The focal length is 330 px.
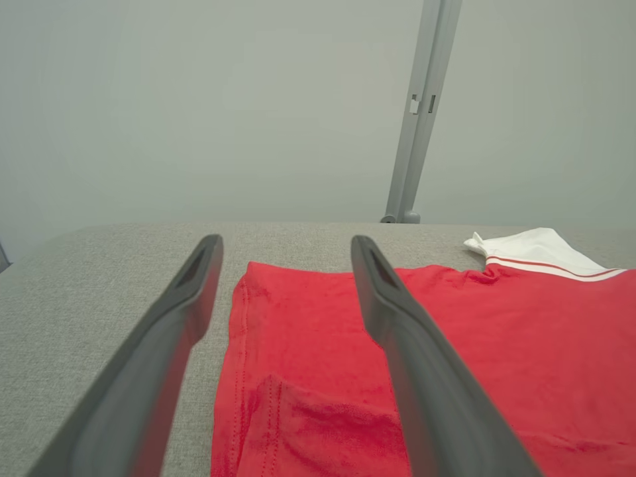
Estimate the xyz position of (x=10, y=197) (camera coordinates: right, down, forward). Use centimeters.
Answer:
(-71.3, -9.5, 64.9)

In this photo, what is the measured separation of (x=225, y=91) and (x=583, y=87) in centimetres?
71.1

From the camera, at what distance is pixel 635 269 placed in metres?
0.391

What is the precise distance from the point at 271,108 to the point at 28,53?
0.474 m

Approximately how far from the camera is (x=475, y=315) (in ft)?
0.960

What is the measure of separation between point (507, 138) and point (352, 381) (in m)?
0.691

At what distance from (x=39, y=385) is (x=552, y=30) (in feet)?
2.951

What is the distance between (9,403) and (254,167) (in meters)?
0.567

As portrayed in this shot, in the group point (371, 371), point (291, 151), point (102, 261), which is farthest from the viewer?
point (291, 151)

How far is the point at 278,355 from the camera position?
237 mm

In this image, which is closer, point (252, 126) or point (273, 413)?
point (273, 413)

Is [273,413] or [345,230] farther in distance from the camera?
[345,230]

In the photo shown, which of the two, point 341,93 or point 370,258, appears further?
point 341,93

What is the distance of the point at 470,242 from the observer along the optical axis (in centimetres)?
40.0

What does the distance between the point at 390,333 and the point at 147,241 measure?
36.6cm

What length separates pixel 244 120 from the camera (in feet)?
2.072

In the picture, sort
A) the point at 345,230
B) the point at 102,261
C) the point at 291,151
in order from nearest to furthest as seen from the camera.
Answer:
1. the point at 102,261
2. the point at 345,230
3. the point at 291,151

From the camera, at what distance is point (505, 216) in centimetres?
82.0

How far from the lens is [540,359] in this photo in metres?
0.257

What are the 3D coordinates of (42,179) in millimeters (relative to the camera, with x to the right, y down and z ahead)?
(-616, -131, 639)

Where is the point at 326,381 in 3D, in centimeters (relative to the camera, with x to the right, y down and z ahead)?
(0.6, 9.6, 22.3)

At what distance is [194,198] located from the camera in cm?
70.3

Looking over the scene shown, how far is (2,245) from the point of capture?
2.331 ft
